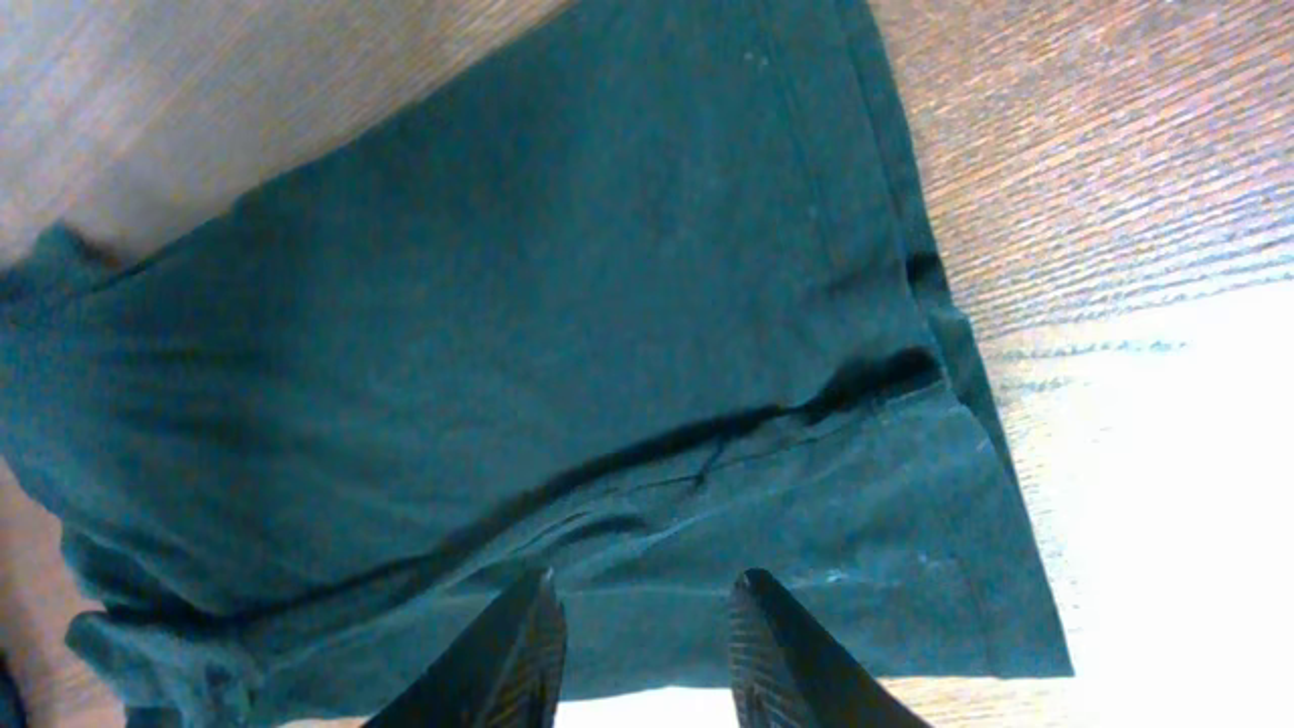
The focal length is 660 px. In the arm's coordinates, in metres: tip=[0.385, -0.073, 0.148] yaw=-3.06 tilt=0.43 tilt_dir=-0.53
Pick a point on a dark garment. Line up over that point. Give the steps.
Dark garment: at (563, 336)
Spot straight below the gripper: (793, 384)
Gap right in the image ≈ -0.093 m
Gap up in the image ≈ 0.013 m
Image right, in the arm's axes = (cos(yaw), sin(yaw)) = (cos(-3.06), sin(-3.06)) = (-0.997, -0.082)
Image up, in the arm's axes = (-sin(yaw), cos(yaw)) = (0.082, -0.997)
Move = gap right × image right + gap up × image up = -0.093 × (-0.997, -0.082) + 0.013 × (0.082, -0.997) = (0.094, -0.005) m
Target = tip + move = (0.385, -0.073) + (0.094, -0.005) = (0.479, -0.078) m
Distance to move = √(0.094² + (-0.005)²) = 0.094 m
Lined up already (within 0.02 m)? 0.094 ≥ 0.02, so no
